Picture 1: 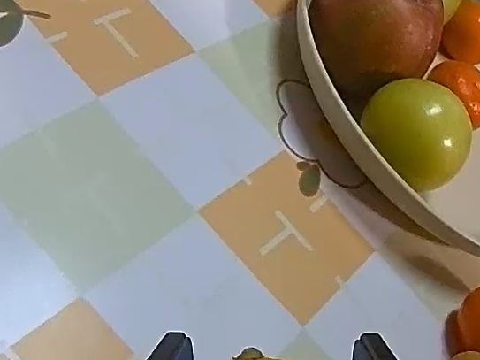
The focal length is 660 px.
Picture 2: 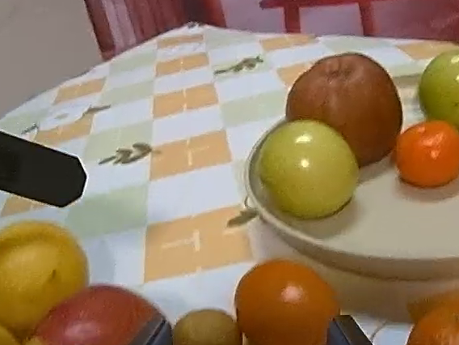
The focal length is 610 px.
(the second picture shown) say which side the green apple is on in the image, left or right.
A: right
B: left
A
